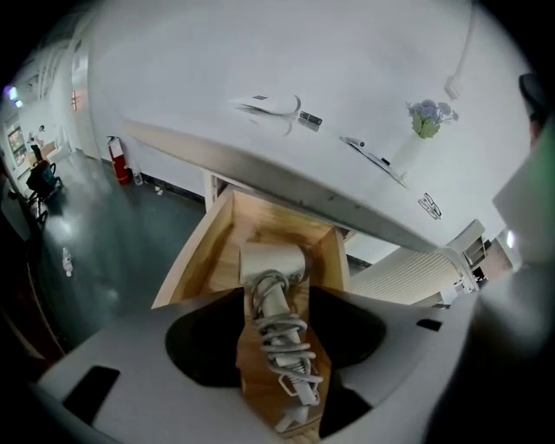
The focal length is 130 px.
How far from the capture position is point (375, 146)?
461 millimetres

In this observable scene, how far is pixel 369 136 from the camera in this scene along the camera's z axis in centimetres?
44.0

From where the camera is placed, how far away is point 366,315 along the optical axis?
0.044 m

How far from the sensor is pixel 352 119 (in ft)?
1.356
